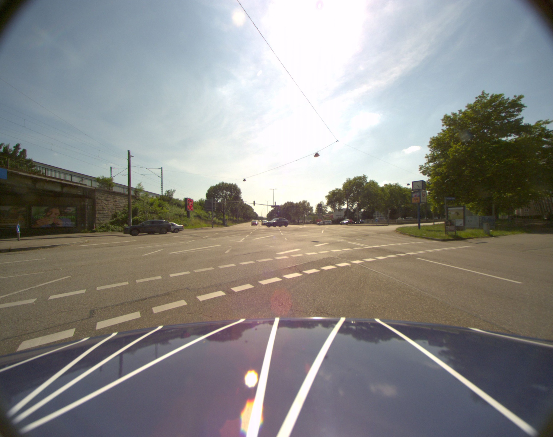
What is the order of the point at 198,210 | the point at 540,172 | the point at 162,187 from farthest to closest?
1. the point at 198,210
2. the point at 162,187
3. the point at 540,172

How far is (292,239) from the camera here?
14.3 m

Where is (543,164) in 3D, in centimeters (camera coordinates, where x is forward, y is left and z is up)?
(2345, -3213, 674)

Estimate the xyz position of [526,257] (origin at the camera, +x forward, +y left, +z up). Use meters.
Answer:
(7.93, -10.16, -1.51)

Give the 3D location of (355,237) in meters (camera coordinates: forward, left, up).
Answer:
(16.05, -6.47, -1.36)

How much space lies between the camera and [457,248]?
1025 centimetres

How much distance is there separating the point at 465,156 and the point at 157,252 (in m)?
33.4

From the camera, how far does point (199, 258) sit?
825 centimetres

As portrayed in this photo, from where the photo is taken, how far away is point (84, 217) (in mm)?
25794

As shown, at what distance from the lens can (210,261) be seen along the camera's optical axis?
25.0ft

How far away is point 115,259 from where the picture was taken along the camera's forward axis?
8.30m

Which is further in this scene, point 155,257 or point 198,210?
point 198,210

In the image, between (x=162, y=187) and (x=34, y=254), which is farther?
(x=162, y=187)

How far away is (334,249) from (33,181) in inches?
1222

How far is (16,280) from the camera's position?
218 inches

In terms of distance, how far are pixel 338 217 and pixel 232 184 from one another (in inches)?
1493

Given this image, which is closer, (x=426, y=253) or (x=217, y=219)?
(x=426, y=253)

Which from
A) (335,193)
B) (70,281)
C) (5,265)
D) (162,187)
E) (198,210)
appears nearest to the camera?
(70,281)

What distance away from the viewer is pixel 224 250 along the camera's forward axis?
9943 millimetres

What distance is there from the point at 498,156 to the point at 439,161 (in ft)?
24.8

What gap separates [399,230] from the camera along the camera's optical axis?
21.0m

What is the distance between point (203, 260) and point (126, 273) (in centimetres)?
244

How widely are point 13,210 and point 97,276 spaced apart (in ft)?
96.8
